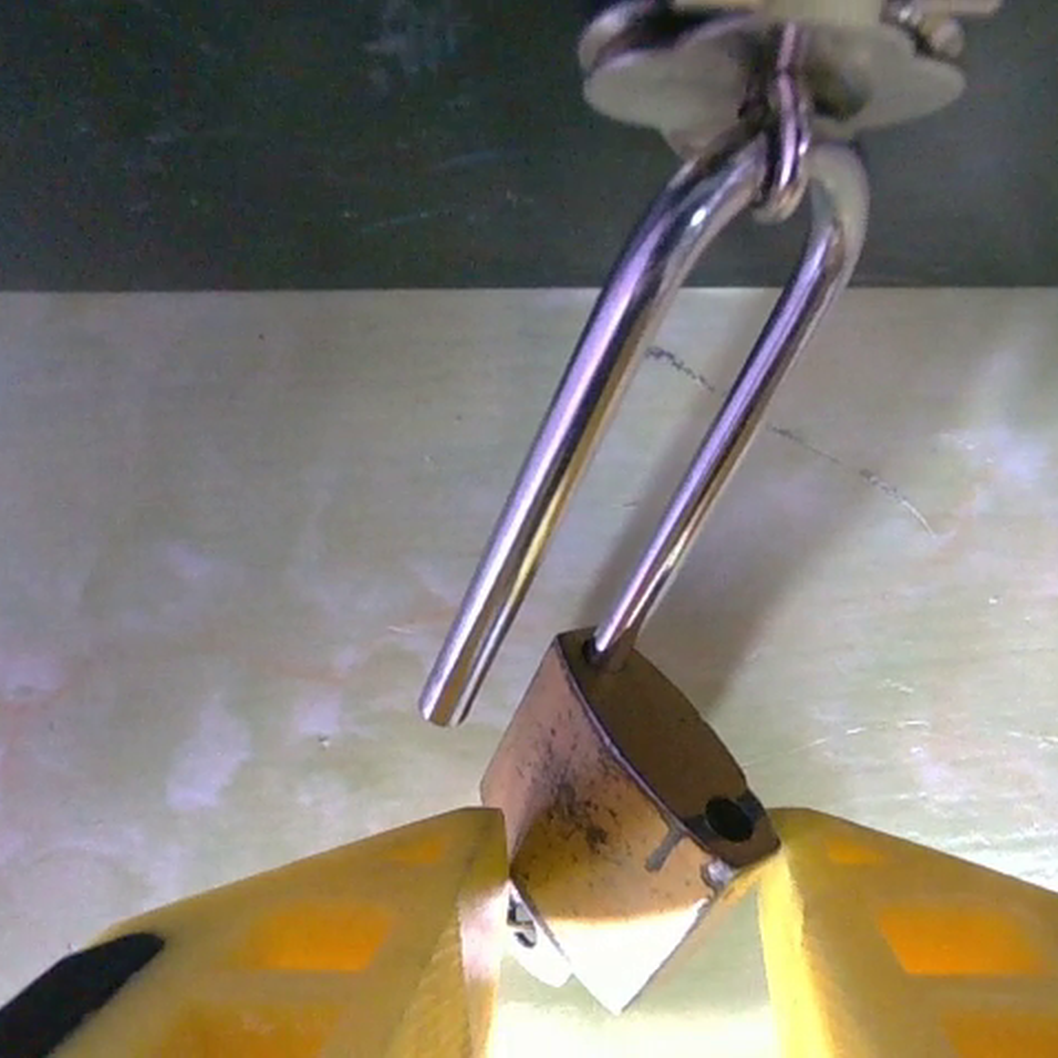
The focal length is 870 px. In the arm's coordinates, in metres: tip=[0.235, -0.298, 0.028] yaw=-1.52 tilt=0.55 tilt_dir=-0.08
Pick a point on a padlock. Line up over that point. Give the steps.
Padlock: pixel (618, 820)
Spot straight below the gripper: (631, 798)
Offset right in the image ≈ -0.003 m
Offset up in the image ≈ 0.002 m
Image right, in the arm's axes = (cos(yaw), sin(yaw)) = (cos(-1.52), sin(-1.52)) = (0.051, -0.999)
Image up, in the arm's axes = (-sin(yaw), cos(yaw)) = (0.999, 0.051)
Move = offset right * image right + offset up * image up = -0.003 * (0.051, -0.999) + 0.002 * (0.999, 0.051) = (0.002, 0.003) m
Target = tip + move = (0.235, -0.298) + (0.002, 0.003) = (0.237, -0.295) m
Distance to move = sqrt(0.002^2 + 0.003^2) = 0.004 m
Already lined up (within 0.02 m)? 0.004 < 0.02, so yes
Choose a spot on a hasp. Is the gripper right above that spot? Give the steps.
Hasp: pixel (766, 52)
Spot straight below the gripper: (631, 798)
Offset right in the image ≈ 0.006 m
Offset up in the image ≈ 0.061 m
Image right, in the arm's axes = (cos(yaw), sin(yaw)) = (cos(-1.52), sin(-1.52)) = (0.051, -0.999)
Image up, in the arm's axes = (-sin(yaw), cos(yaw)) = (0.999, 0.051)
Move = offset right * image right + offset up * image up = 0.006 * (0.051, -0.999) + 0.061 * (0.999, 0.051) = (0.061, -0.003) m
Target = tip + move = (0.235, -0.298) + (0.061, -0.003) = (0.296, -0.301) m
Distance to move = sqrt(0.061^2 + (-0.003)^2) = 0.061 m
Lined up (within 0.02 m)? 0.061 >= 0.02, so no
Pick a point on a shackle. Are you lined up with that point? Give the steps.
Shackle: pixel (585, 439)
Spot straight below the gripper: (631, 798)
Offset right in the image ≈ -0.006 m
Offset up in the image ≈ 0.036 m
Image right, in the arm's axes = (cos(yaw), sin(yaw)) = (cos(-1.52), sin(-1.52)) = (0.051, -0.999)
Image up, in the arm's axes = (-sin(yaw), cos(yaw)) = (0.999, 0.051)
Move = offset right * image right + offset up * image up = -0.006 * (0.051, -0.999) + 0.036 * (0.999, 0.051) = (0.036, 0.008) m
Target = tip + move = (0.235, -0.298) + (0.036, 0.008) = (0.271, -0.290) m
Distance to move = sqrt(0.036^2 + 0.008^2) = 0.037 m
Lined up (within 0.02 m)? 0.037 >= 0.02, so no
